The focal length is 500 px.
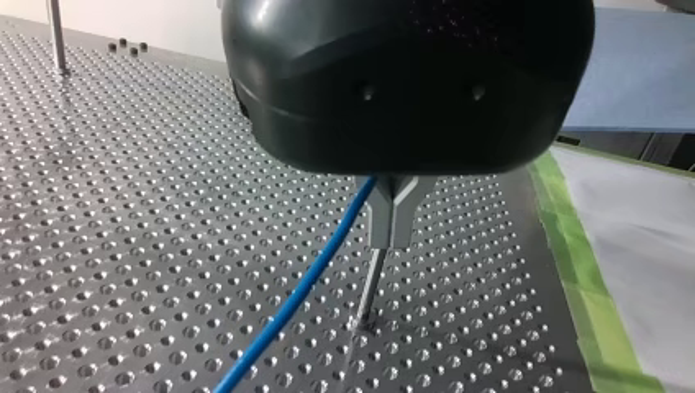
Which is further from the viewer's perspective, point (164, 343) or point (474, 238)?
point (474, 238)

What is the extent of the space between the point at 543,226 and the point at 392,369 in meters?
0.258

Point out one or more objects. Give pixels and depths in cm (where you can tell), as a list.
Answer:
- thin post [372, 287]: 31.2 cm
- cable [302, 284]
- perforated table [123, 215]: 37.5 cm

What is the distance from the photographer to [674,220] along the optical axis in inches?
22.43

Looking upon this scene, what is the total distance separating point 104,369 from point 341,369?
0.128 metres

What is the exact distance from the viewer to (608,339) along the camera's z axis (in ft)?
1.182

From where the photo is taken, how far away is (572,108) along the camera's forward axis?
737 mm

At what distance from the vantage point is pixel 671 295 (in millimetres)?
433

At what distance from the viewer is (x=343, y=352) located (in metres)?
0.306

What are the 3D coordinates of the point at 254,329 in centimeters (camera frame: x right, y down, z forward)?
(-6.0, 7.2, 30.5)

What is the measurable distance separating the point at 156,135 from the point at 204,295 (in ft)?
0.787

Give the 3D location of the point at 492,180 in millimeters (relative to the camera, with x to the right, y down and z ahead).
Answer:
(154, -34, 549)

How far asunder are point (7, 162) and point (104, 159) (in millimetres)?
71

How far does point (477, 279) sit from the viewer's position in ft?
1.292

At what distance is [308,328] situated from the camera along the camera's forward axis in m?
0.314

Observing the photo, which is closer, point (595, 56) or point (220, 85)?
point (220, 85)

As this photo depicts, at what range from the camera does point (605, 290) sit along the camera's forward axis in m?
0.413

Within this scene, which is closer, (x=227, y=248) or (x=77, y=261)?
(x=77, y=261)
